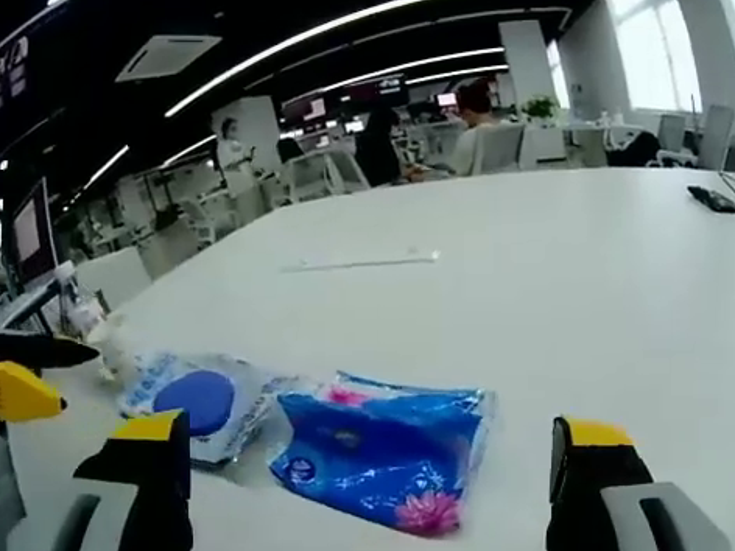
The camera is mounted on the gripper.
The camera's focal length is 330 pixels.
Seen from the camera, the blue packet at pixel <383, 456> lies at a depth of 18.3 centimetres.
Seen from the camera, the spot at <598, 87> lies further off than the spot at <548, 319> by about 305.1 centimetres.
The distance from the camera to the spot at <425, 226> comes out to 60.9 centimetres.
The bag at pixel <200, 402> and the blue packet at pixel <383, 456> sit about 18.7 centimetres from each other.
